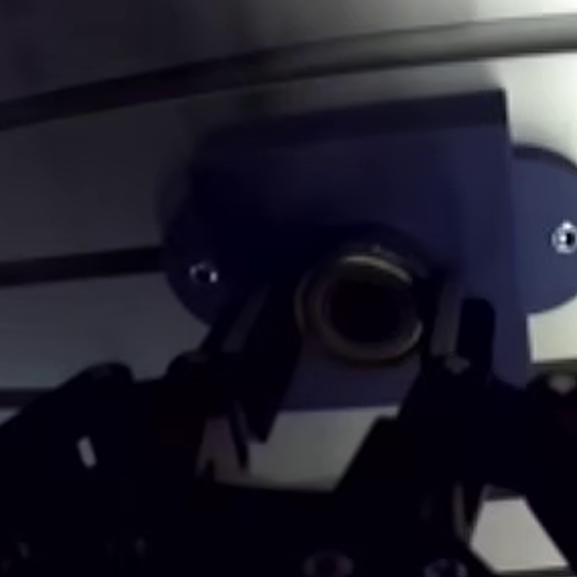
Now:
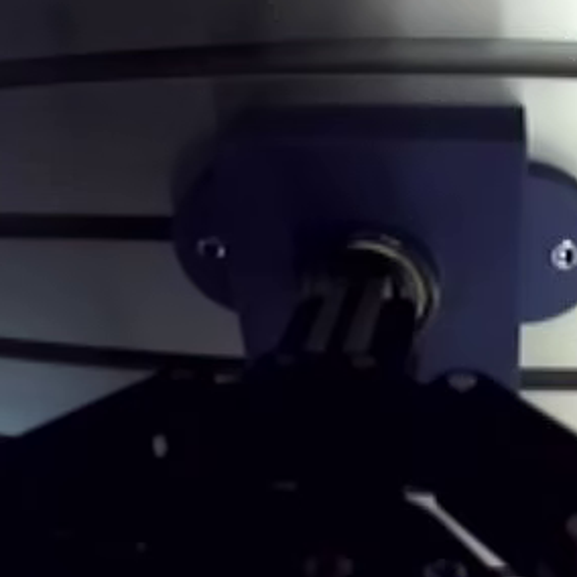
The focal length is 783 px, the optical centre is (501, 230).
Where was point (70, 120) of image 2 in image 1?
[49, 160]
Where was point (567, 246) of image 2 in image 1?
[567, 229]
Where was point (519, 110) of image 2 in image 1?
[498, 93]
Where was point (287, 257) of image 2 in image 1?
[279, 271]
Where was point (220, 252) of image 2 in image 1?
[212, 277]
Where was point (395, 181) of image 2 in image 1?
[378, 180]
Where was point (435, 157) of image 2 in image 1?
[417, 150]
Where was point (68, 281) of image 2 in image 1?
[67, 323]
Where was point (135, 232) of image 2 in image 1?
[128, 266]
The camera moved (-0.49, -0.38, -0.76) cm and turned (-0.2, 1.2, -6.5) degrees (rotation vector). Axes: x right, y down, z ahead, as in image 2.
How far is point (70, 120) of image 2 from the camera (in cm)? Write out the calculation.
Same point in image 1: (49, 160)
Lens distortion: too large to triangulate
Estimated depth ≈ 19.6 cm
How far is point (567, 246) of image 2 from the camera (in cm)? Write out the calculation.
Same point in image 1: (567, 229)
Lens distortion: small
With the camera's turn undone = (567, 229) rotated by (0.2, -1.2, 6.5) degrees = (550, 233)
Shift in x = 550 - 567 = -17 px
Pixels from centre = 550 - 501 = 49 px
Depth = (focal length × move right - pixels from centre × move ahead) / shift = (783 × (-0.49) - 49 × (-0.76)) / (-17) = (-383.67 - (-37.24)) / (-17) = -346.43 / (-17) = 20.4 cm
